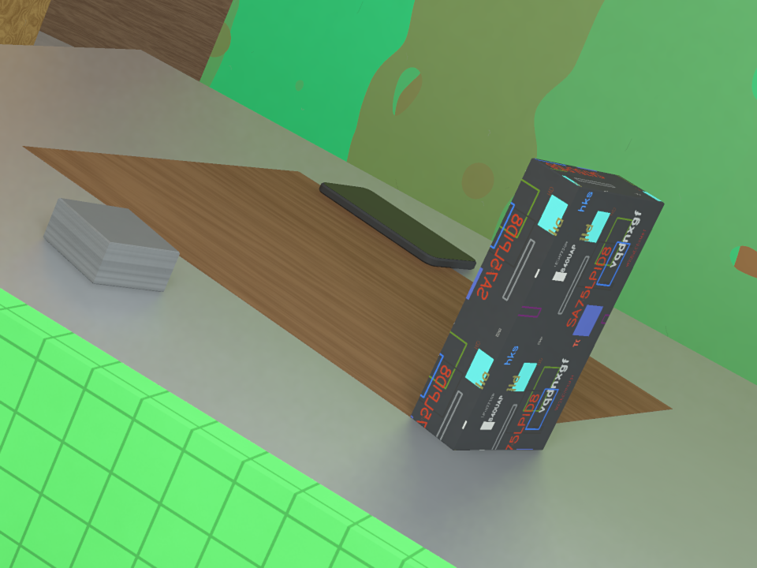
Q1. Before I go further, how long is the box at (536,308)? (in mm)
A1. 197 millimetres

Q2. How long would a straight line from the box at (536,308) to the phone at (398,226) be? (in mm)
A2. 466 millimetres

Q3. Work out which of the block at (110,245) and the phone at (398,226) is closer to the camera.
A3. The block

